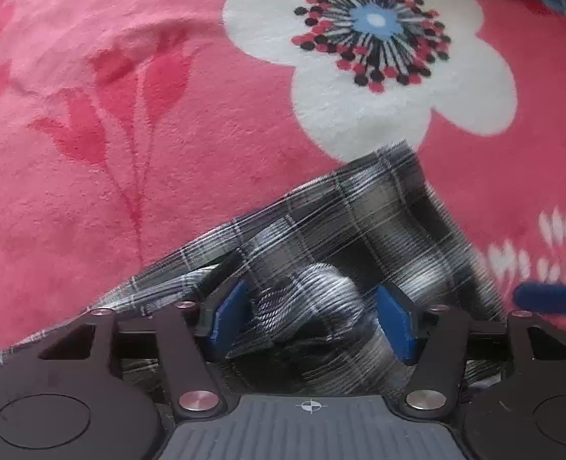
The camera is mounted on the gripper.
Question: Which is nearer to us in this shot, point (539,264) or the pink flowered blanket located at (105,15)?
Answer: Point (539,264)

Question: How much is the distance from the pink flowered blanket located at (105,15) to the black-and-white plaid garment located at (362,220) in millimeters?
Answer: ~260 mm

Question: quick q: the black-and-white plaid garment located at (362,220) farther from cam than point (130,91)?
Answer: No

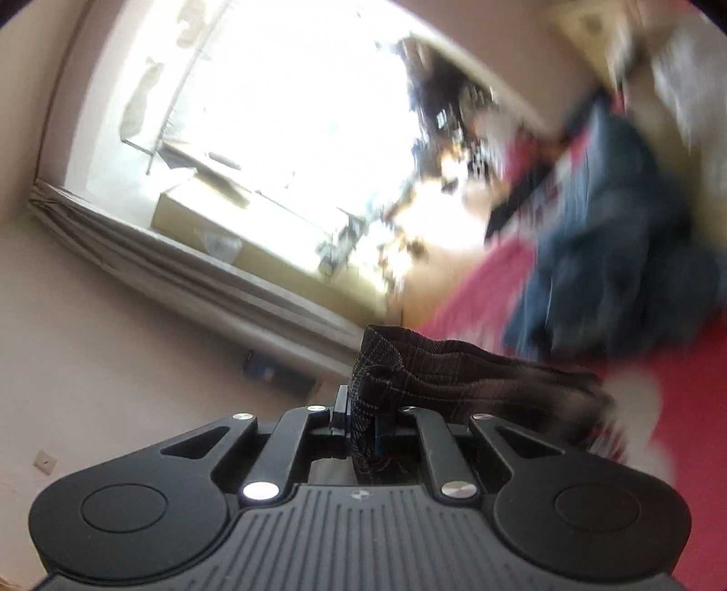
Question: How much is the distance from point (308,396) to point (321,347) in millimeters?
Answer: ~278 mm

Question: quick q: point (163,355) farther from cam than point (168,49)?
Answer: No

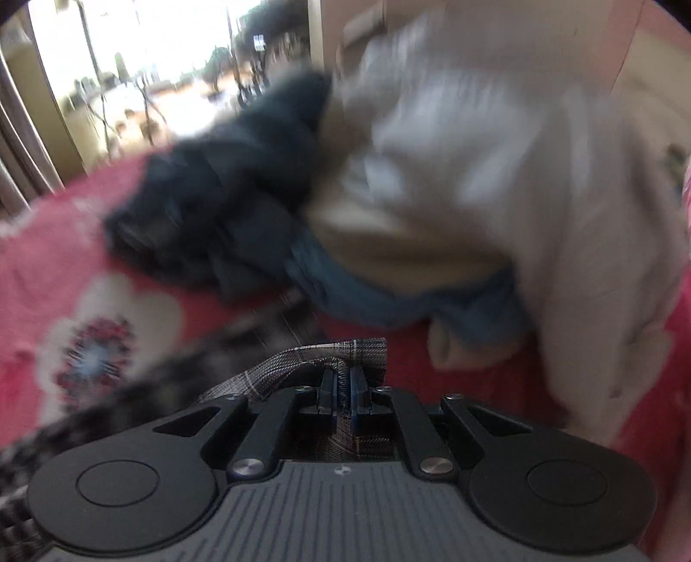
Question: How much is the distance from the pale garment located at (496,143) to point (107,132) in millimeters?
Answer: ~2388 mm

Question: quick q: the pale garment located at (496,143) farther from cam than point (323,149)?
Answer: No

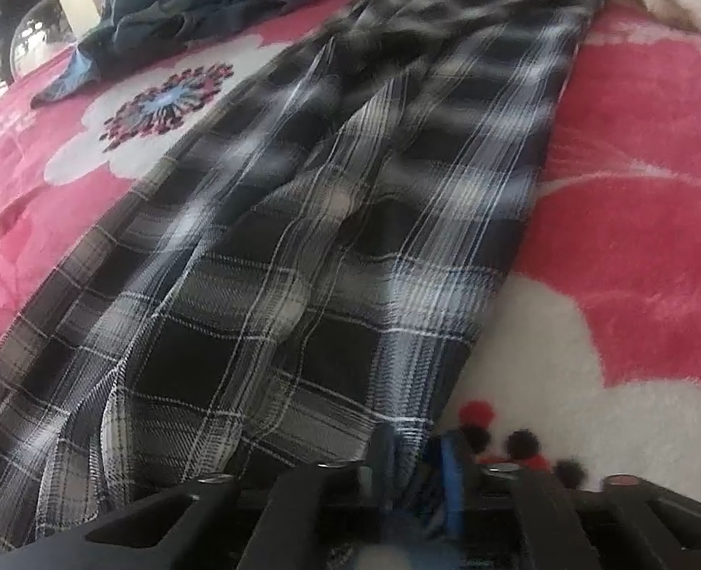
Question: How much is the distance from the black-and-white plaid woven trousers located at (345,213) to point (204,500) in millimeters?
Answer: ~158 mm

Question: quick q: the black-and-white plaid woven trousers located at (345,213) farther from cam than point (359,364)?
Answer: Yes

